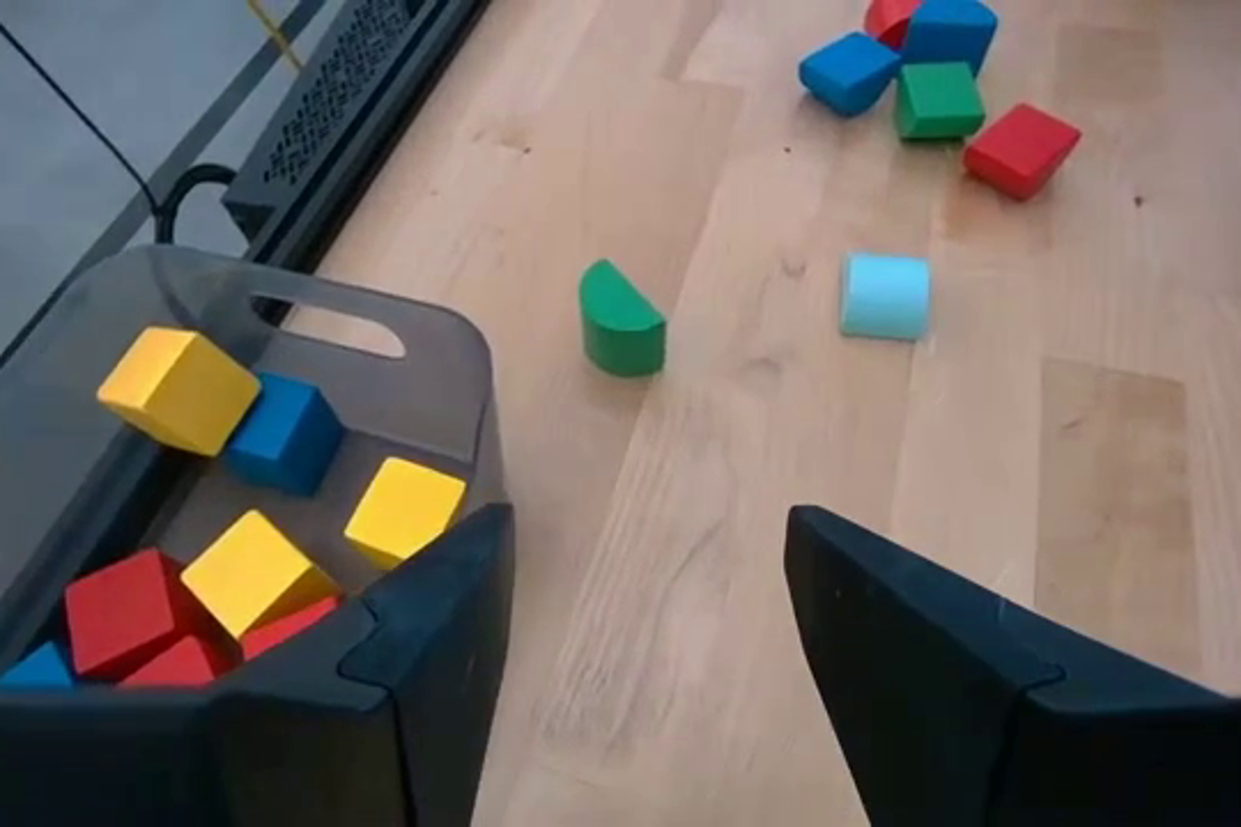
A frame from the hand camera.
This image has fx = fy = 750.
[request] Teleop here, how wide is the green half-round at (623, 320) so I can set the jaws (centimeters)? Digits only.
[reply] 2.9
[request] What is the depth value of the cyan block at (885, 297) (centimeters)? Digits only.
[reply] 28.2
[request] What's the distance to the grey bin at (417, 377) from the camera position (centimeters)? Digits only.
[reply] 24.1
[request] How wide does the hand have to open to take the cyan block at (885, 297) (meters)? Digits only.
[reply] 0.032
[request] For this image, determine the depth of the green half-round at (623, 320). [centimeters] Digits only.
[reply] 26.8
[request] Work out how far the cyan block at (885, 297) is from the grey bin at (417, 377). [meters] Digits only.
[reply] 0.177
